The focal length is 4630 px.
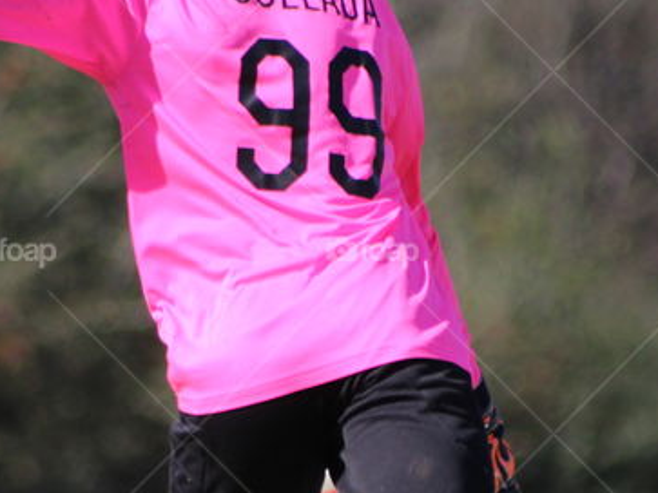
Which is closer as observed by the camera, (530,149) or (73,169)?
(73,169)

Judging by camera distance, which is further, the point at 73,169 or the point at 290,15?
the point at 73,169

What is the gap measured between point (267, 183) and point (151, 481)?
39.0 metres

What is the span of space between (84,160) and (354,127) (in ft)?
137

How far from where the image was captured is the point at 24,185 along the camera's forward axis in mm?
48858

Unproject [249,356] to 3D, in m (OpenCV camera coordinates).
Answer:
(-0.13, 0.18, 7.67)

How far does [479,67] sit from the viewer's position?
61.5 m

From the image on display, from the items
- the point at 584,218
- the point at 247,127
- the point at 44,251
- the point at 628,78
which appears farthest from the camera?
the point at 628,78

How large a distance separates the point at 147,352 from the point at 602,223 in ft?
54.4

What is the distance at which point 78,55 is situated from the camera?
7.67 meters

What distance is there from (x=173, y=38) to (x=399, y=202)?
1.81 feet

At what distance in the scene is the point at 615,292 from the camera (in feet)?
170

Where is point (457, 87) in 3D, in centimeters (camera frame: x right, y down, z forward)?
(167, -205, 5996)

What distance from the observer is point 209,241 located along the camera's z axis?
7817 millimetres

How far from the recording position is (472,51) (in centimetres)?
6246

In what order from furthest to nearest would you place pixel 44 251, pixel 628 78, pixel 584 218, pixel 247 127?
pixel 628 78, pixel 584 218, pixel 44 251, pixel 247 127

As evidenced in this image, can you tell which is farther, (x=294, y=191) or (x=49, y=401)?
(x=49, y=401)

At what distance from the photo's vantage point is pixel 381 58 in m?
8.02

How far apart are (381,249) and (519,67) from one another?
56.9 meters

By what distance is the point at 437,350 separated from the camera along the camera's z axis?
7659 mm

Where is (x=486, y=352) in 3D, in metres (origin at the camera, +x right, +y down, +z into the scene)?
(1.63, 1.10, 47.86)

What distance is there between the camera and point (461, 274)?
1999 inches

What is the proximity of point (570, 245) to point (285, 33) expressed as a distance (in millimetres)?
47536
